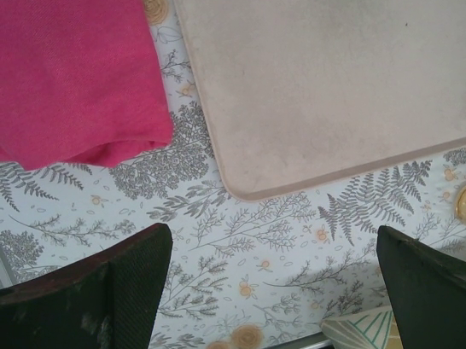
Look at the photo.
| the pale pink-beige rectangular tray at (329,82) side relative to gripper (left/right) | right |
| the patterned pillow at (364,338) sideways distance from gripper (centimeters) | right 10.0 |
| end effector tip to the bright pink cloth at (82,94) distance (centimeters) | 25.9 |
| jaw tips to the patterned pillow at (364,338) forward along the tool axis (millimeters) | 26 |
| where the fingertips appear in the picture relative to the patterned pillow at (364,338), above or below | above |
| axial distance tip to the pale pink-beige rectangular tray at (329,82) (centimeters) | 26.0 |
